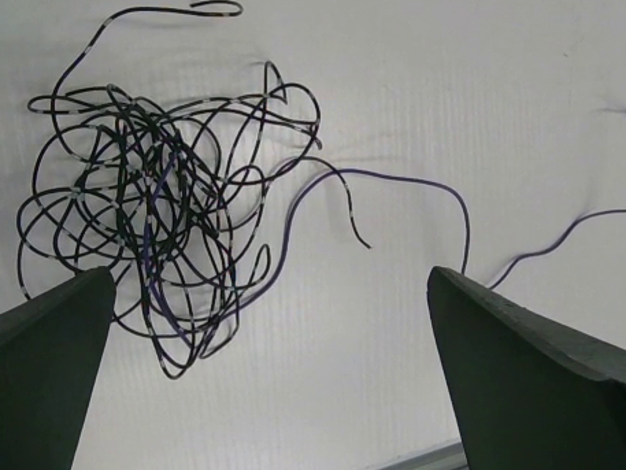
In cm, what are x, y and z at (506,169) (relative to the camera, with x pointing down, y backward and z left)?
(-3.8, -32.0, -11.0)

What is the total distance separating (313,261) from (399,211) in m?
0.056

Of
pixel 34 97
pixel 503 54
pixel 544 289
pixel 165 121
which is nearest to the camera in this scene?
pixel 34 97

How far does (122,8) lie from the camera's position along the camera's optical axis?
217mm

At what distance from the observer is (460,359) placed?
128 mm

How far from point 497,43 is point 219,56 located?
6.34 inches

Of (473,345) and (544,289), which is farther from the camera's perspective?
(544,289)

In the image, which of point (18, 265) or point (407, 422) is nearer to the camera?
point (18, 265)

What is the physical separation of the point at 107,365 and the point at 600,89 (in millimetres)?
327

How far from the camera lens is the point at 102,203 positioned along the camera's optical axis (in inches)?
8.87

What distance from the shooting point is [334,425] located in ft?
0.983

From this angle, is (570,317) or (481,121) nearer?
(481,121)

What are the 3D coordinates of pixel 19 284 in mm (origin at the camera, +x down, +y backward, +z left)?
(21, -217, 126)

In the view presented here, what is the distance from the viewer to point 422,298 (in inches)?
12.20

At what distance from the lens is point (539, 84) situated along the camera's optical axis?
1.049ft

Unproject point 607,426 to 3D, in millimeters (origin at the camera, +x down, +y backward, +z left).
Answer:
(25, -73, -38)

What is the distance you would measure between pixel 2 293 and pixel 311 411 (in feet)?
0.547

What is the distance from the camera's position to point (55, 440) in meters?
0.108

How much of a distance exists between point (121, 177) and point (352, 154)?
0.379 feet

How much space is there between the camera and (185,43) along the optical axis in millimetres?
230

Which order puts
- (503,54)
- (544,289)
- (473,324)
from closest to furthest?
(473,324) < (503,54) < (544,289)

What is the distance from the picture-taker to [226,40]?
0.238 m

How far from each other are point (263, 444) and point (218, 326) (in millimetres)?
77
